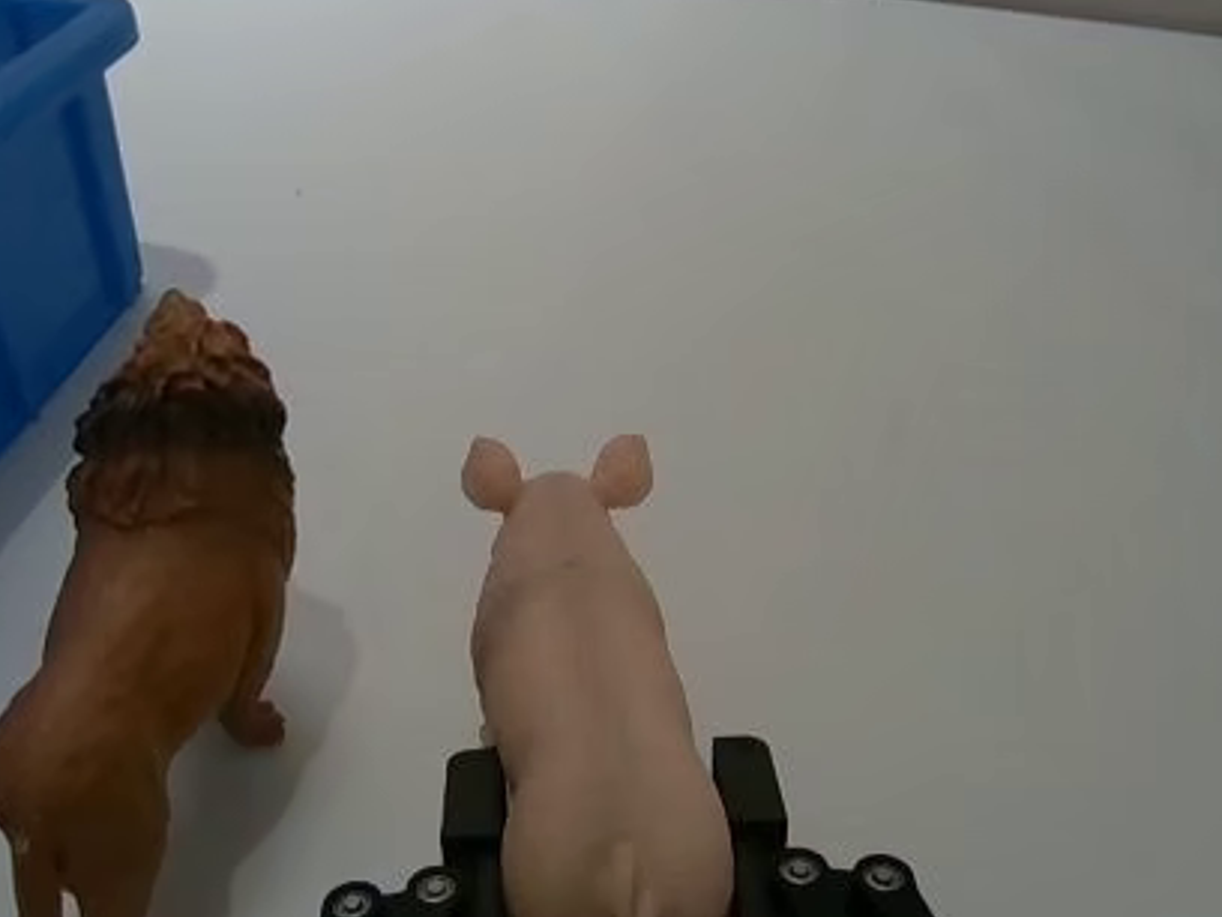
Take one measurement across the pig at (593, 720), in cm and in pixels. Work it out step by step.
Physical span ≈ 2.8 cm
Opposite edges: (486, 737), (687, 707)
Span in the image = √((687 - 486)² + (737 - 707)²) = 203 px
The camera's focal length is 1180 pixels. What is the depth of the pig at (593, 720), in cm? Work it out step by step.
Depth = focal length × physical span / span in the image = 1180 × 2.8 / 203 = 16.3 cm
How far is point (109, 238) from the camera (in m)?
0.281
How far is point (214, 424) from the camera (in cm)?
17.2
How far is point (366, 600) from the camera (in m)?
0.234
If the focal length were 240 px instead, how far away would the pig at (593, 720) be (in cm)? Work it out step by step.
Depth = focal length × physical span / span in the image = 240 × 2.8 / 203 = 3.3 cm
